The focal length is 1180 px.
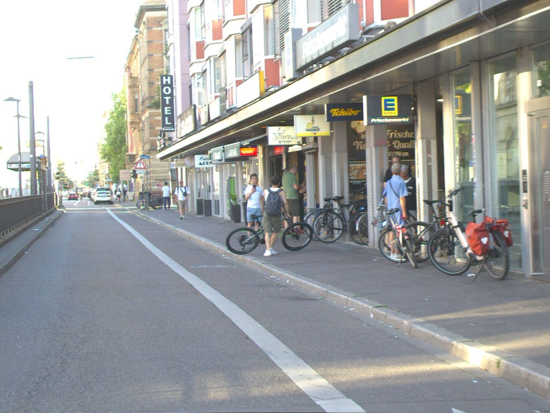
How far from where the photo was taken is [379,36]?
2095cm

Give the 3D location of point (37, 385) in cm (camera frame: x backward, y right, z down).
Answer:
(-931, -187, 140)

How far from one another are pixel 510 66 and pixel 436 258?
298cm

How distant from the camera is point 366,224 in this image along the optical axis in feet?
78.3

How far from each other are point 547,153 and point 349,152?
1228 centimetres

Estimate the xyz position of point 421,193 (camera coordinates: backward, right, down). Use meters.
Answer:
(-22.34, 2.79, -0.23)

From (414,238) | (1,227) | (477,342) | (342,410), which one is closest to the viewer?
(342,410)

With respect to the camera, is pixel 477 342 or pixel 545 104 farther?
pixel 545 104

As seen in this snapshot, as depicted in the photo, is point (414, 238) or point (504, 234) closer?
point (504, 234)

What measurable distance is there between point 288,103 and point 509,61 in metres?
11.7

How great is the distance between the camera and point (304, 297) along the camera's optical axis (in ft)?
52.9

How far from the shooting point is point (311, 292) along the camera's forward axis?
17222mm

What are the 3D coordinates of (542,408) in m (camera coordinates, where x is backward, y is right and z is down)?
(-8.19, 1.86, 1.39)

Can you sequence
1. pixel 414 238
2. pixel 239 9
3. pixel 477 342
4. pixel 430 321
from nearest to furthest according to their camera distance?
pixel 477 342
pixel 430 321
pixel 414 238
pixel 239 9

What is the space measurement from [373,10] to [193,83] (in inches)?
1525

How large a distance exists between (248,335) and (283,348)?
1.03 m

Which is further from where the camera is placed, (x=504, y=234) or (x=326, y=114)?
(x=326, y=114)

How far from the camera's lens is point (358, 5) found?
23.9 m

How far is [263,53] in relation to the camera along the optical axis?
131 feet

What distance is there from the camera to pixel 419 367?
9861 mm

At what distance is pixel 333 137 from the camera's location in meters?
26.8

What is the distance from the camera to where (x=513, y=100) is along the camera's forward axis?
1822 cm

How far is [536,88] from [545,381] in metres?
7.27
